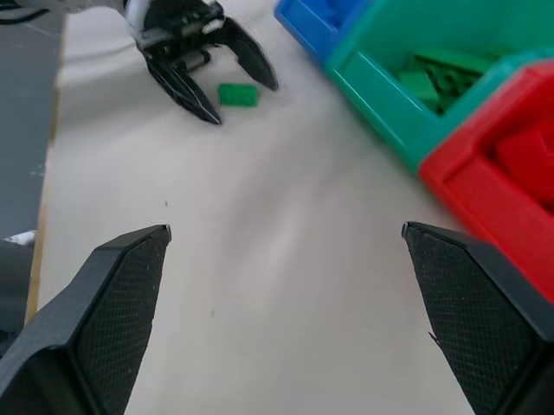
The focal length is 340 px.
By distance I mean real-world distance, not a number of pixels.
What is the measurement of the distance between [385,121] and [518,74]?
76 millimetres

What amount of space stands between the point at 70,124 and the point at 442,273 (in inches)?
11.74

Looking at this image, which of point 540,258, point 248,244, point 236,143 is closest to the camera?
point 540,258

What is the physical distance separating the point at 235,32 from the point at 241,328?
24.6 cm

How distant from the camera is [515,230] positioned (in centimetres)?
16.0

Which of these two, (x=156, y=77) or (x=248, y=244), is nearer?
(x=248, y=244)

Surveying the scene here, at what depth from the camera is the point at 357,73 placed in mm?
245

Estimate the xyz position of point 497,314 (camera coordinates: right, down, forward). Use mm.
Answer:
(42, 20, 64)

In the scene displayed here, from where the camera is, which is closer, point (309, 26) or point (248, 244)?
point (248, 244)

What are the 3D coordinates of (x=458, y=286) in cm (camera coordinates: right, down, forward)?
(4.1, 1.8, 7.5)

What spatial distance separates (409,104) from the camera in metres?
0.214

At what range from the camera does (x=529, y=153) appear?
0.521 ft

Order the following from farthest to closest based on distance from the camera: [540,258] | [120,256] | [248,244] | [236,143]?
[236,143] > [248,244] > [540,258] > [120,256]

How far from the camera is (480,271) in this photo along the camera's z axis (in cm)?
6.8

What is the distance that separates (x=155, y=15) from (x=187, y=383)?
0.840 ft

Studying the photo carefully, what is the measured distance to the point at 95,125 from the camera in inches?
10.79

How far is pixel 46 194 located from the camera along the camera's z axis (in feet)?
0.769

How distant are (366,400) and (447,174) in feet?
0.392

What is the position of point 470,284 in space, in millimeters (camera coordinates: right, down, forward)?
(42, 16, 71)

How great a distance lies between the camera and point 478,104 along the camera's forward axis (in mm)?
175

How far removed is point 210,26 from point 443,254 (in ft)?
0.925

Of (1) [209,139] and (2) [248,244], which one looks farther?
(1) [209,139]

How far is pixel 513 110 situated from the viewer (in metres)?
0.163
